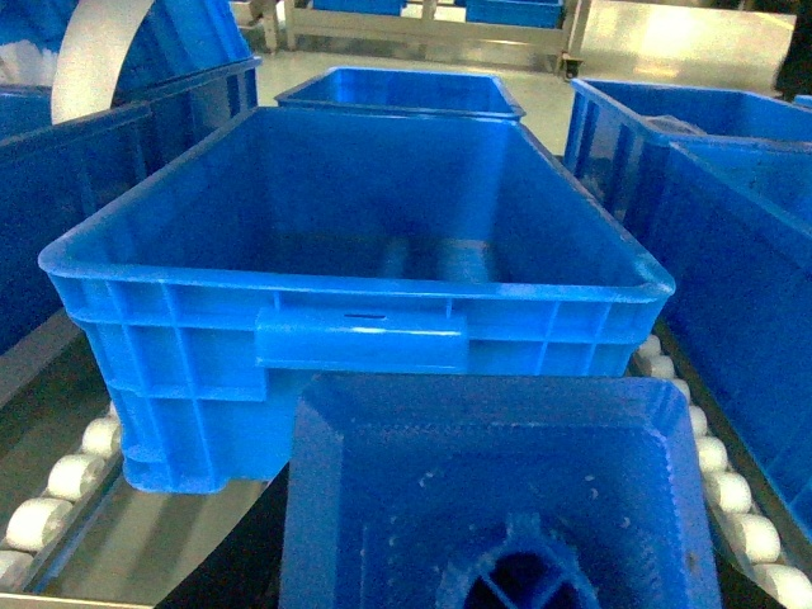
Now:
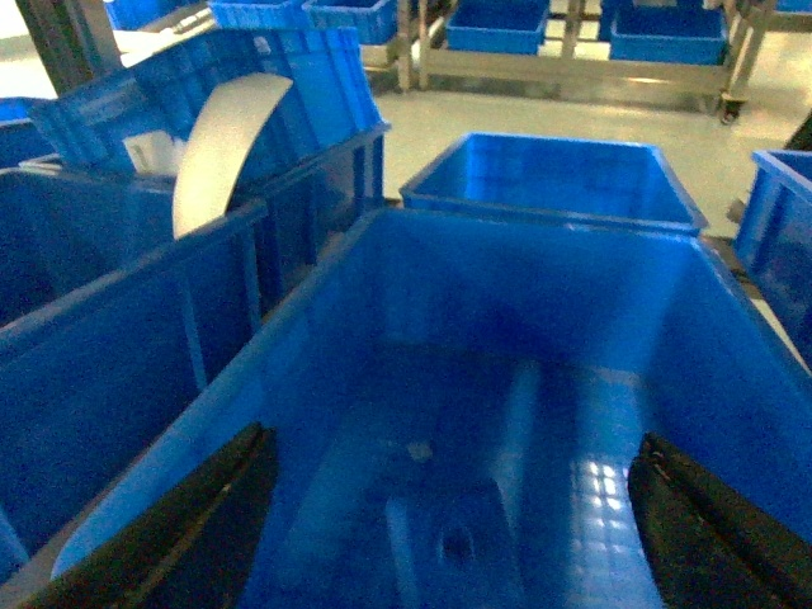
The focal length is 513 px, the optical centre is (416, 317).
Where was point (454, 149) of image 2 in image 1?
[323, 76]
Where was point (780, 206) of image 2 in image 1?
[590, 120]
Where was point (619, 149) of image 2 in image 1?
[467, 79]
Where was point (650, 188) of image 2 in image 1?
[492, 107]
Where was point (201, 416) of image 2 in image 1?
[130, 200]
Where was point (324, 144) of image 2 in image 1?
[198, 66]
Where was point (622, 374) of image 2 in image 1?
[472, 242]
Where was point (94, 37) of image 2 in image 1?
out of view
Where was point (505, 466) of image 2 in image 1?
hidden
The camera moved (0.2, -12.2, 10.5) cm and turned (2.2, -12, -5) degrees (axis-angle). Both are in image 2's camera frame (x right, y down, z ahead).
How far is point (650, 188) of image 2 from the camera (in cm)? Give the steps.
In image 1: (492, 107)
Lens distortion: small
Corrected for the turn = (492, 107) rotated by (-2.2, 12, 5) degrees = (623, 131)
Shift in y = 131 - 188 = -57 px
Pixels from centre = 131 - 317 = -186 px
Depth = (focal length · move down - pixels from centre · move ahead) / shift = (513 · (-12.2) - (-186) · 10.5) / (-57) = (-6258.6 - (-1953)) / (-57) = -4305.6 / (-57) = 75.5 cm
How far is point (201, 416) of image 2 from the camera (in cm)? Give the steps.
In image 1: (130, 200)
Lens distortion: small
Corrected for the turn = (130, 200) rotated by (-2.2, 12, 5) degrees = (268, 212)
Shift in y = 212 - 416 = -204 px
Pixels from centre = 212 - 317 = -105 px
Depth = (focal length · move down - pixels from centre · move ahead) / shift = (513 · (-12.2) - (-105) · 10.5) / (-204) = (-6258.6 - (-1102.5)) / (-204) = -5156.1 / (-204) = 25.3 cm
